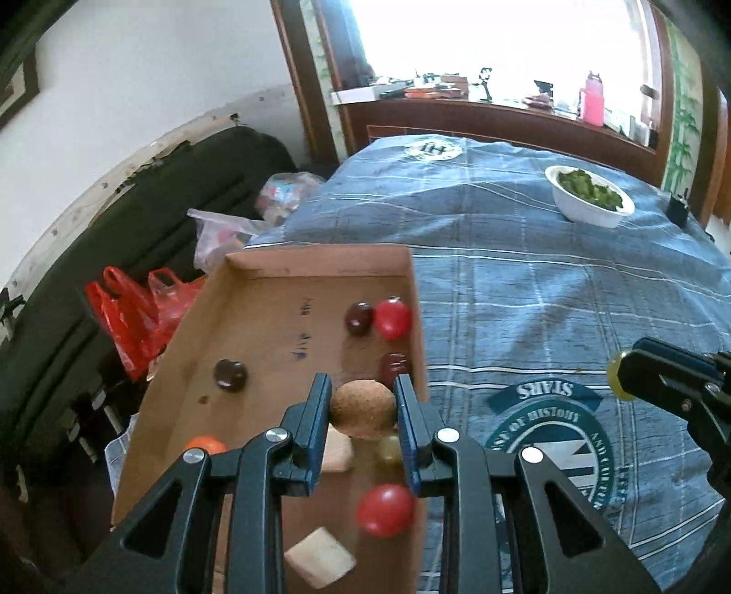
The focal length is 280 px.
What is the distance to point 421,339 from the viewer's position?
0.629 feet

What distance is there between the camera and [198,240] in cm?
86.1

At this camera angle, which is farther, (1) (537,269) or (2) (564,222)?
(2) (564,222)

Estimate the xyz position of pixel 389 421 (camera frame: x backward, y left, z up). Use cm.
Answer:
(-10.5, -1.1, -4.4)

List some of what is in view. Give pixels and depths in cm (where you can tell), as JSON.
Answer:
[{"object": "blue plaid cloth", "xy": [526, 293], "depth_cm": 24.6}, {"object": "pale green grape", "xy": [389, 450], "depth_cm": 15.8}, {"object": "cardboard tray", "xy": [256, 329], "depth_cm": 25.3}, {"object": "brown kiwi", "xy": [363, 410], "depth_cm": 10.3}, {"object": "orange fruit", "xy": [206, 444]}, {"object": "yellow-green grape", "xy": [615, 373]}]

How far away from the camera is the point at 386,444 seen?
16.1 cm

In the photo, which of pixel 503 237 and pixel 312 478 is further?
pixel 503 237

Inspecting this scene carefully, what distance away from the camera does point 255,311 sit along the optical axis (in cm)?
27.0

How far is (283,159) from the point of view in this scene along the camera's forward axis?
111.0 cm

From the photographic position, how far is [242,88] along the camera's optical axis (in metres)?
1.00

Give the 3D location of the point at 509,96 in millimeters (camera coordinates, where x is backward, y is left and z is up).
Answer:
(-658, -504, 729)

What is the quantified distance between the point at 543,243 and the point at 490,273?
100 mm

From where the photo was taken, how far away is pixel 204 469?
61mm

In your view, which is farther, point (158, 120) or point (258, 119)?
point (258, 119)

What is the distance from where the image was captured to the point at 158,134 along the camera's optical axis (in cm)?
79.6

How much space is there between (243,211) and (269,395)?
39.04 inches

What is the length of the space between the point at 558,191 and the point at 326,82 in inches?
49.91

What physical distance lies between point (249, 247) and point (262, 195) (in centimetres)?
63.3
